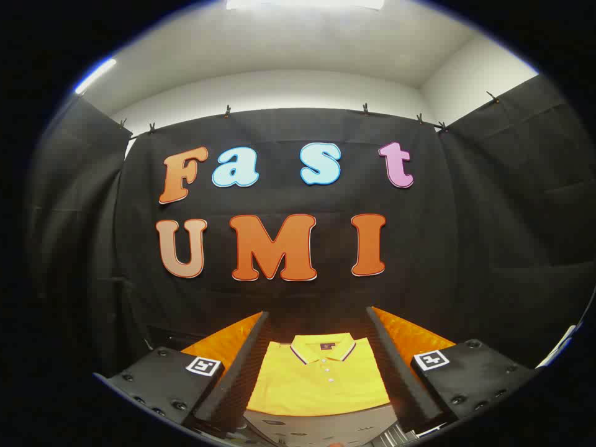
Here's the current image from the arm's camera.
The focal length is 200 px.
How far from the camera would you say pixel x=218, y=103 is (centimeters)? That's 102.2 centimeters.
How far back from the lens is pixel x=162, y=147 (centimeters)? Depth: 86.6 centimeters.
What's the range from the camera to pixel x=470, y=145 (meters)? Depth: 0.763 meters.
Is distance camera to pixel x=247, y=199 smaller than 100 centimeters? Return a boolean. True
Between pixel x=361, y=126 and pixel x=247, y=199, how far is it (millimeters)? Close to 760 millimeters.
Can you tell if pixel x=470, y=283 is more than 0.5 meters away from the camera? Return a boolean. True
